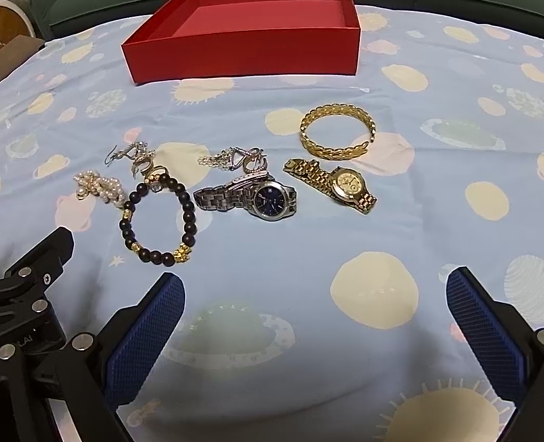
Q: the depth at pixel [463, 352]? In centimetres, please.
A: 13.5 centimetres.
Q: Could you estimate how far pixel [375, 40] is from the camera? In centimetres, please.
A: 31.4 centimetres.
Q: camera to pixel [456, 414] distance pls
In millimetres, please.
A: 118 millimetres.
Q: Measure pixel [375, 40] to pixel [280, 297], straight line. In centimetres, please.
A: 30.8 centimetres.
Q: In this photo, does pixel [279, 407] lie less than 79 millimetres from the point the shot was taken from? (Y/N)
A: N.
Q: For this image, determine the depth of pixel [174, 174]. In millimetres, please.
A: 226 millimetres.
